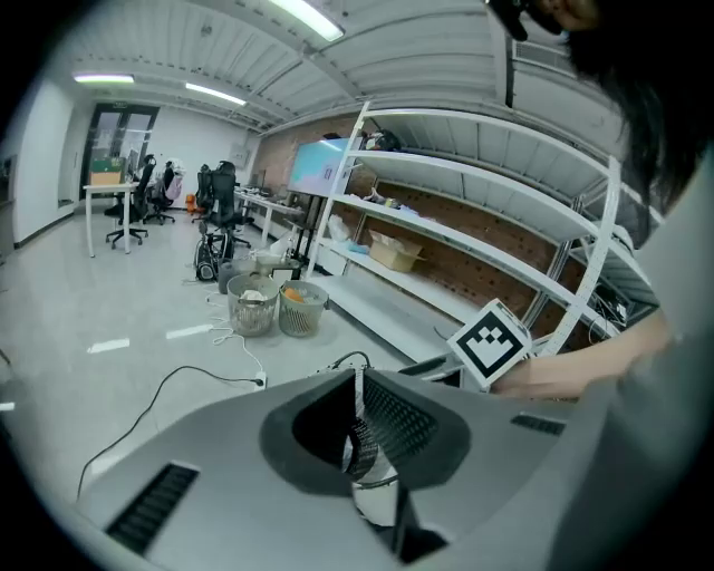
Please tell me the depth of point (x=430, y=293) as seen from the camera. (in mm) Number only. 1098
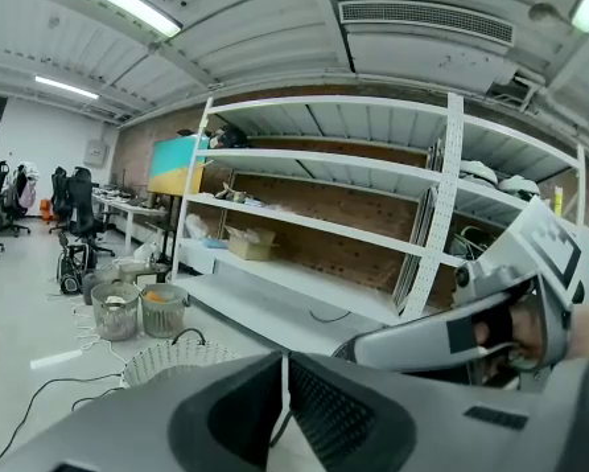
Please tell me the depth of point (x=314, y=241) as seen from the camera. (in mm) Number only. 1908
